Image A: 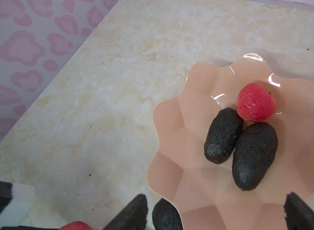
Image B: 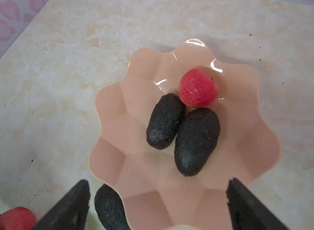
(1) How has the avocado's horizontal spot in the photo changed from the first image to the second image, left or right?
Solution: left
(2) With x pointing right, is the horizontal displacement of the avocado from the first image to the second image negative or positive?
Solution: negative
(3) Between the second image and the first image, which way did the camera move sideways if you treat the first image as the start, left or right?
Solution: right
